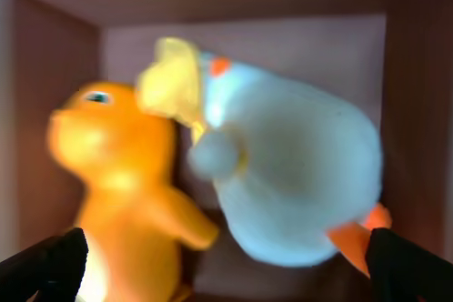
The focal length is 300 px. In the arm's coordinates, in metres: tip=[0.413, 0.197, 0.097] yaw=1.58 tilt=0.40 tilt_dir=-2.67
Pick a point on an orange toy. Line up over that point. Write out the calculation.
Orange toy: pixel (110, 141)
Going straight down, the gripper lands at: (238, 206)
Error right in the image ≈ -0.065 m
Error up in the image ≈ 0.028 m
Image right, in the arm's axes = (cos(yaw), sin(yaw)) = (cos(1.58), sin(1.58)) = (-0.009, 1.000)
Image up, in the arm's axes = (-sin(yaw), cos(yaw)) = (-1.000, -0.009)
Move = error right × image right + error up × image up = -0.065 × (-0.009, 1.000) + 0.028 × (-1.000, -0.009) = (-0.027, -0.065) m
Target = tip + move = (0.413, 0.197) + (-0.027, -0.065) = (0.386, 0.132) m
Length of the move = √((-0.027)² + (-0.065)²) = 0.070 m
Lined up already (within 0.02 m)? 0.070 ≥ 0.02, so no
